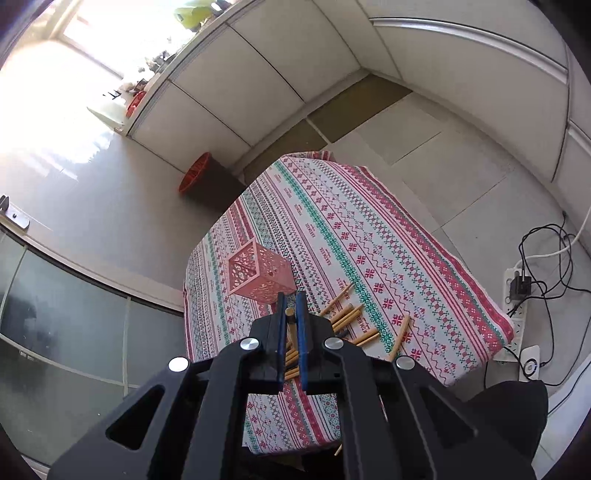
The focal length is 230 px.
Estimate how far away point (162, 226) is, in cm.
90.0
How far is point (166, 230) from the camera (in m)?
0.91
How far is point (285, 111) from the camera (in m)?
1.11
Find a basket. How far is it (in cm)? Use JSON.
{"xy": [259, 275], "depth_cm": 33.7}
